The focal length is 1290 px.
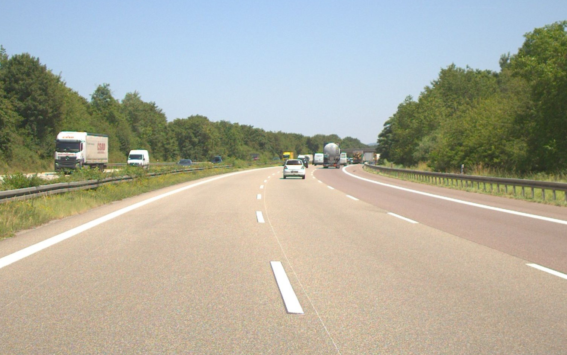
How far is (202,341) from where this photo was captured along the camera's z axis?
10850 mm

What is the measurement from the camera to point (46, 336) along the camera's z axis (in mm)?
11107

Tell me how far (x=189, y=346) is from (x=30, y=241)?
1350 cm

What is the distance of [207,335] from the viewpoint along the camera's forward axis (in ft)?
37.1

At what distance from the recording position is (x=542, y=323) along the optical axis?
1240 cm

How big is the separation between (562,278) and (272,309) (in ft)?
18.9

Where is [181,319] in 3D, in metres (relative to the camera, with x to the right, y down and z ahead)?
(-0.98, 1.35, 12.36)

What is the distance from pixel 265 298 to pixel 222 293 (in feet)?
2.36

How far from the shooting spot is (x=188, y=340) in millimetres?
10901

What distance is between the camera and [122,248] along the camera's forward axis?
857 inches

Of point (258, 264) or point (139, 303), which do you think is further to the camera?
point (258, 264)

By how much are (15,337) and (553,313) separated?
5529mm

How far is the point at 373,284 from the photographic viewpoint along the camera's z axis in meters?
16.2

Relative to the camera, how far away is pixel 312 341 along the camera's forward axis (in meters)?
11.0

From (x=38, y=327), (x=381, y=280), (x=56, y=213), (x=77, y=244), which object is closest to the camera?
(x=38, y=327)

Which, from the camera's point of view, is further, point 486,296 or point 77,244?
point 77,244

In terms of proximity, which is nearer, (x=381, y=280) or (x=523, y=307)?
(x=523, y=307)

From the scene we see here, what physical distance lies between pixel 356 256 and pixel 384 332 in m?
8.97

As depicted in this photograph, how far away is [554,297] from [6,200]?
17.6 metres

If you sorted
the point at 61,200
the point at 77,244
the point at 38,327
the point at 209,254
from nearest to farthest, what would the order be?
the point at 38,327 < the point at 209,254 < the point at 77,244 < the point at 61,200

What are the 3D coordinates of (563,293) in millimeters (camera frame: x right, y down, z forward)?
(3358, 1376, 15507)

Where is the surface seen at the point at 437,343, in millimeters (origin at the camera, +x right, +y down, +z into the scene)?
(1310, 1403, 10979)

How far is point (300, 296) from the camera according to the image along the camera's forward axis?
14.6 metres
